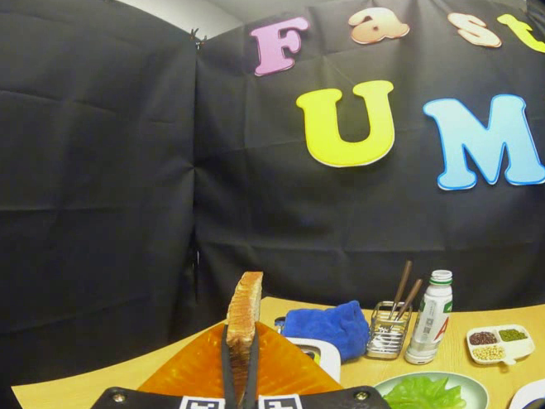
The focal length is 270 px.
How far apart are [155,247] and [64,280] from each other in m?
0.361

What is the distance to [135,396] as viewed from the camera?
0.053 meters

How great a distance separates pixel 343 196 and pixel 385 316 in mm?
428

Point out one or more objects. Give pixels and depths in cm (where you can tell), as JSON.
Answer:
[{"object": "pale green plate", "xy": [475, 396]}, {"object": "white bottle", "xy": [432, 318], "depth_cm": 35.4}, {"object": "wooden table", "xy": [78, 401]}, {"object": "orange mat", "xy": [202, 369], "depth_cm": 8.5}, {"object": "white appliance", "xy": [321, 356], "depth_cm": 21.7}]

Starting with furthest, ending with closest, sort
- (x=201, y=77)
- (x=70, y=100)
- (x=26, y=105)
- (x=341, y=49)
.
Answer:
(x=201, y=77) > (x=341, y=49) > (x=70, y=100) > (x=26, y=105)

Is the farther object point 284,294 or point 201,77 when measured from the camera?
point 201,77

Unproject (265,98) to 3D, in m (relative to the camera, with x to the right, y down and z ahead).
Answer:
(-0.019, -0.455, 0.940)

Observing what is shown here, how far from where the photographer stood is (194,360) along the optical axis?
0.091 metres

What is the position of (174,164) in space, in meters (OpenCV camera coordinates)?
(-0.376, -0.182, 0.988)

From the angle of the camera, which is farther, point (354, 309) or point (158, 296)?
point (158, 296)

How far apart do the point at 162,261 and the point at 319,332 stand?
67.4 centimetres

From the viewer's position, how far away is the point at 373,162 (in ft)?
2.424

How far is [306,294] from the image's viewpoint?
2.676 feet

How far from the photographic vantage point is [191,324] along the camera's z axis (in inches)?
38.83

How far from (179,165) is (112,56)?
1.915ft

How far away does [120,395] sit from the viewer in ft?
0.170

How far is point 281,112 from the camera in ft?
2.954

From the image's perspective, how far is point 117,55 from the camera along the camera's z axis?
2.453 ft
